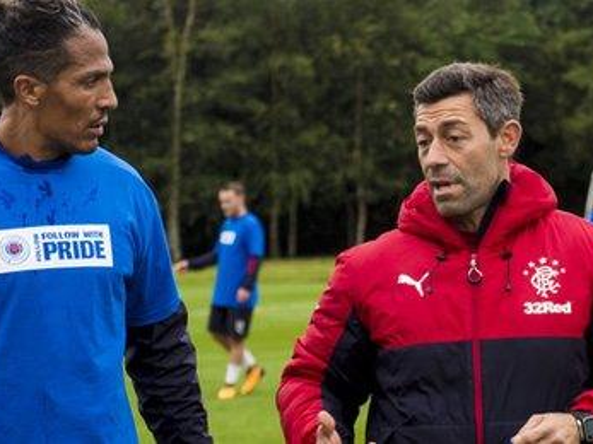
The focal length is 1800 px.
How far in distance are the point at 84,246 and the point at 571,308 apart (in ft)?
4.05

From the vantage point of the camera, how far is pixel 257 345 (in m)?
23.7

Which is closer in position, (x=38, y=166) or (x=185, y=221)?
(x=38, y=166)

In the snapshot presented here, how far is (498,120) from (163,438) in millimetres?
1204

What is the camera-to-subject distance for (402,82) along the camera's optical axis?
7108 centimetres

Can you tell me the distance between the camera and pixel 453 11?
7387cm

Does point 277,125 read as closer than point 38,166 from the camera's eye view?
No

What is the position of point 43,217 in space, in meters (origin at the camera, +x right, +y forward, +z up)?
(-0.62, 4.40, 0.01)

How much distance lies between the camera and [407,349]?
181 inches

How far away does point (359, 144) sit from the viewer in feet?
236

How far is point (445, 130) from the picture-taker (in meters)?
4.66

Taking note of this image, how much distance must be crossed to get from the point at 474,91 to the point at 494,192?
27 centimetres

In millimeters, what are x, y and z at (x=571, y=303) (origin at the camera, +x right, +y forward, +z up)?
(696, 4575, -205)

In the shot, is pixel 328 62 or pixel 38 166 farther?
pixel 328 62

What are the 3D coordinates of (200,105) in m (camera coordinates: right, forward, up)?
(-3.72, 70.14, 4.55)

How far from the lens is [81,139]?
448 centimetres

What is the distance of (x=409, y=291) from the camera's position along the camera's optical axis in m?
4.63

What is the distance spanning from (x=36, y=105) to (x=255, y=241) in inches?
543

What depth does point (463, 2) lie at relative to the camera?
251ft

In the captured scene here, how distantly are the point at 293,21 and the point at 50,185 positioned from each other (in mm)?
66570

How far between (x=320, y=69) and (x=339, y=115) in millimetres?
2363
